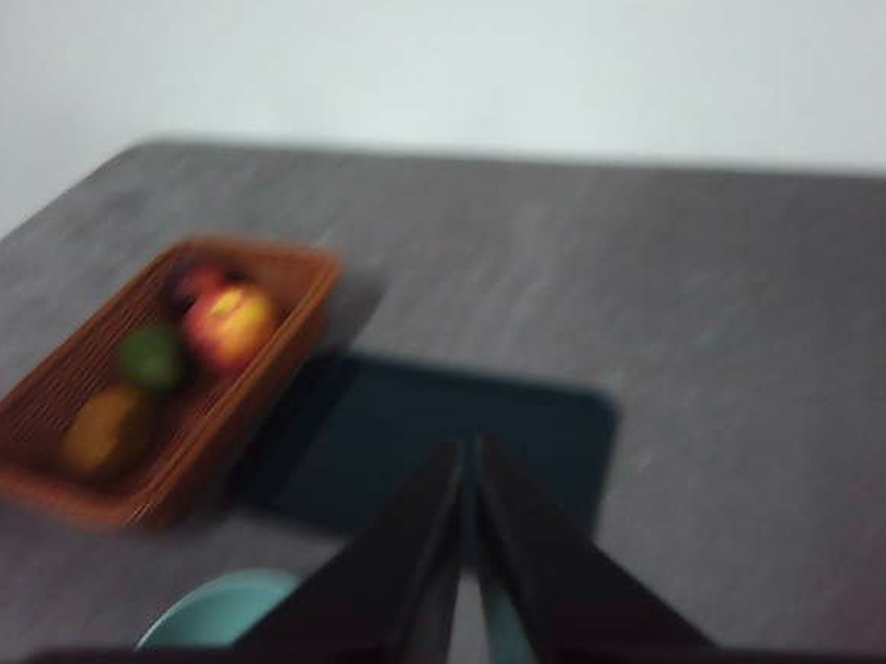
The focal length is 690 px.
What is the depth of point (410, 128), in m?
0.86
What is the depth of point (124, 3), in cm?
88.4
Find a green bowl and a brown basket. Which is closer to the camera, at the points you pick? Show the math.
Green bowl: at (222, 609), depth ≈ 40.0 cm
Brown basket: at (10, 449), depth ≈ 53.5 cm
Compare the depths: 40.0 < 53.5
Closer to the camera: green bowl
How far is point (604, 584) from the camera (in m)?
0.08
